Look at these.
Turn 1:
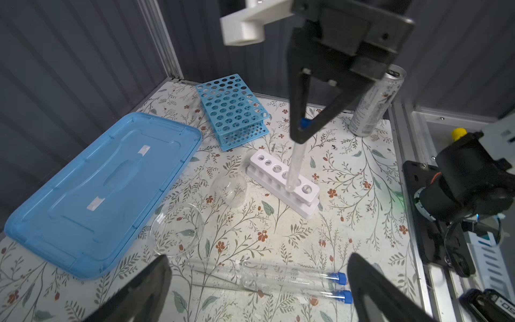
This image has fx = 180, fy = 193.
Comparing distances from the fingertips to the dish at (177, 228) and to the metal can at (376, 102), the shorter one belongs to the dish.
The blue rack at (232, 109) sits 0.401 m from the gripper's fingertips.
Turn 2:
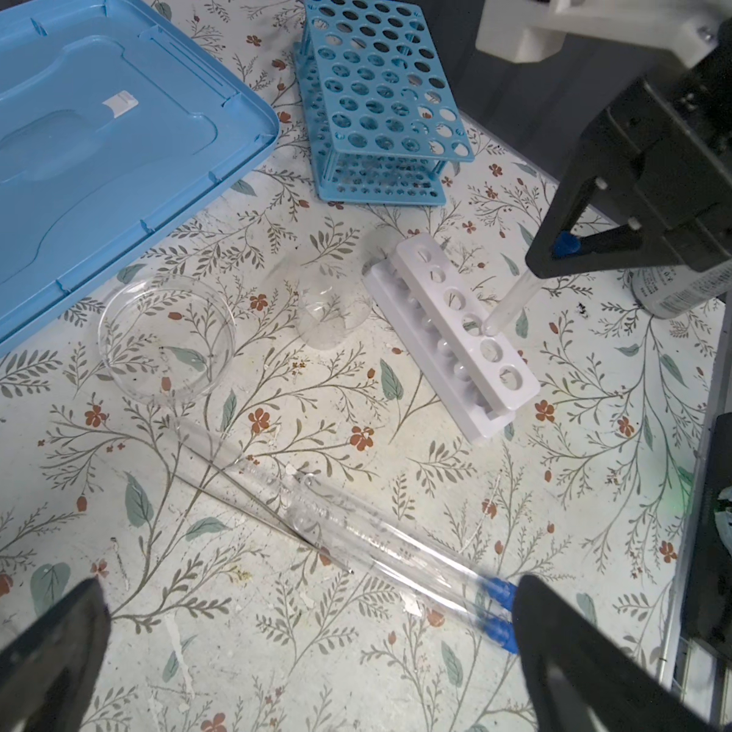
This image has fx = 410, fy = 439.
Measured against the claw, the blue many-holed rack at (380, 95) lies right.
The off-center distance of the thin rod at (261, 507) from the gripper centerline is 0.028 m to the left.
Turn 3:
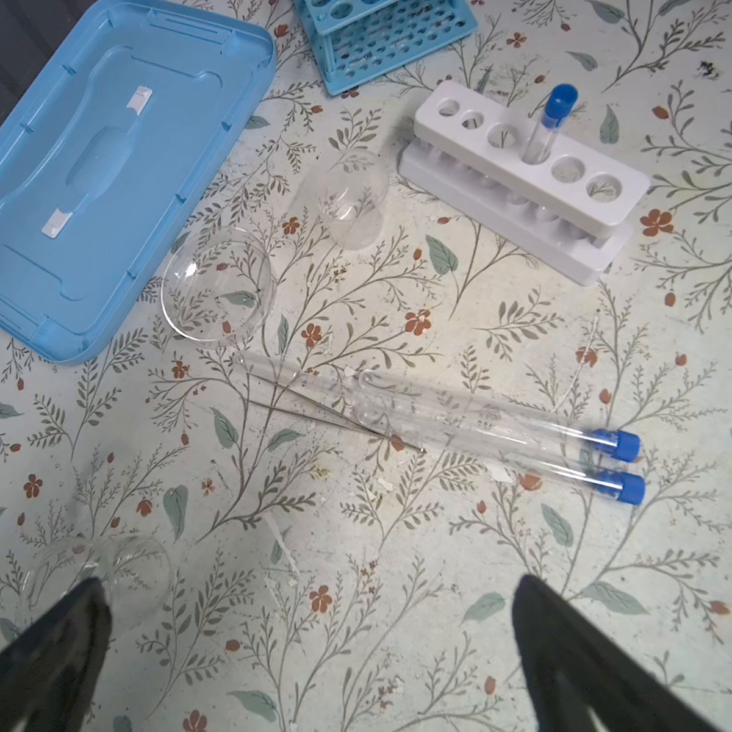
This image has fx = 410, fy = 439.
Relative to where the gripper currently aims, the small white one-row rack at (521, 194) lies 0.136 m to the right and 0.062 m up.
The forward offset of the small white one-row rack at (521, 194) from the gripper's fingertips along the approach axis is 0.210 m.
